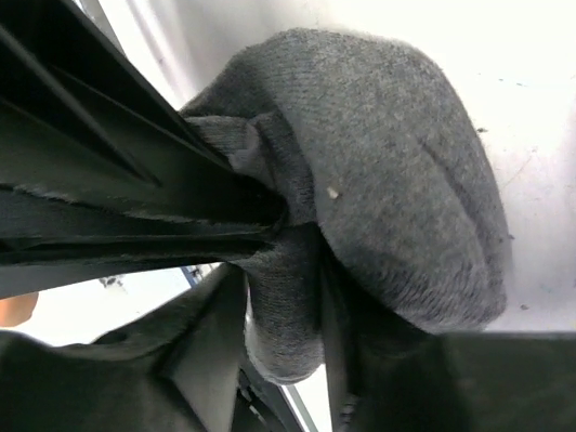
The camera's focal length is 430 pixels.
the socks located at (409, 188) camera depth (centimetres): 9
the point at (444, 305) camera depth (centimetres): 10
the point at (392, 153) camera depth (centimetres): 9
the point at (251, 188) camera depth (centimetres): 11
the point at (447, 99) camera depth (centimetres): 8
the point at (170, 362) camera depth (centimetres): 7
